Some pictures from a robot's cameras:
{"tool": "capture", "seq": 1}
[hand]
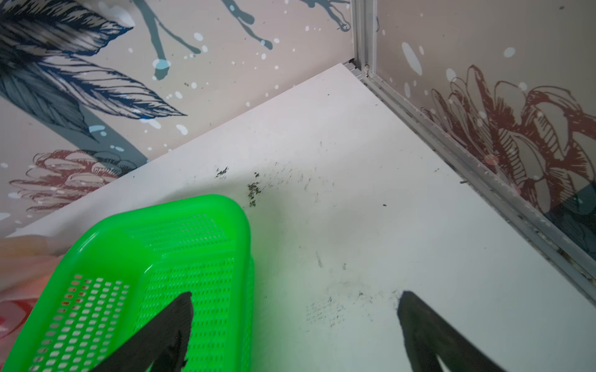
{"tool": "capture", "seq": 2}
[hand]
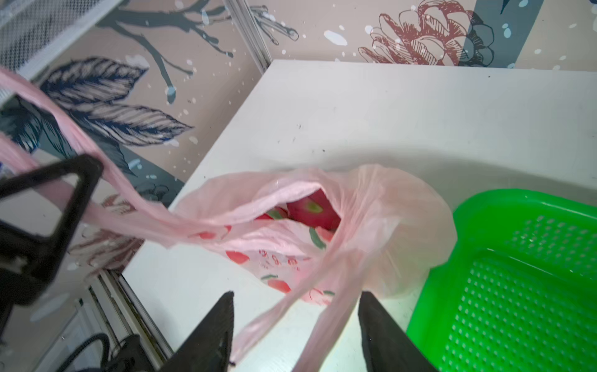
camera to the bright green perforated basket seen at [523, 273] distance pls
About 10.1 inches
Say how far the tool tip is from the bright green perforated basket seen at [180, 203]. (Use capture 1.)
About 9.2 inches
